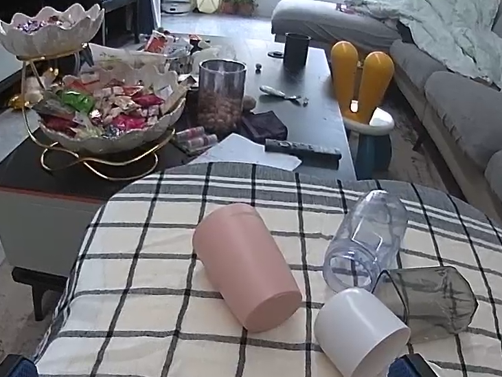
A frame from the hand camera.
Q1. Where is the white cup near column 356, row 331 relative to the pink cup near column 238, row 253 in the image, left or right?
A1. Right.

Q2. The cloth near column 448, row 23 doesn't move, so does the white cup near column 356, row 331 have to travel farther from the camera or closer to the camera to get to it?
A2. Farther.

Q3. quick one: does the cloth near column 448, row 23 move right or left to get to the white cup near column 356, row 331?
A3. Left.

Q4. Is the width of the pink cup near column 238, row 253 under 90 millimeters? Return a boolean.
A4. True

